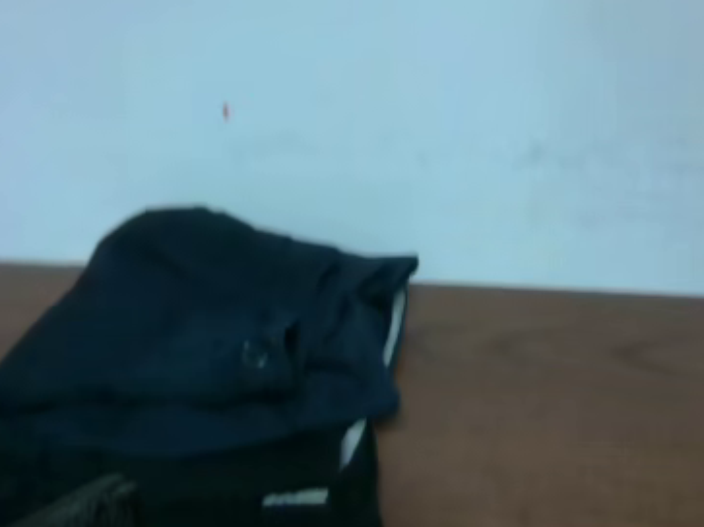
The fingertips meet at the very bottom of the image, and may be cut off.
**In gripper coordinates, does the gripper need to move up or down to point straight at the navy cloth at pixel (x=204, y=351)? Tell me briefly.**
It's down in the gripper's frame.

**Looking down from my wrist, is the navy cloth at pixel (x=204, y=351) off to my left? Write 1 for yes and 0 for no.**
1

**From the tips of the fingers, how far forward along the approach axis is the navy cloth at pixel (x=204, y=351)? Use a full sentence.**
In the gripper's forward direction, the gap from the tips to the navy cloth at pixel (x=204, y=351) measures 0.266 metres.

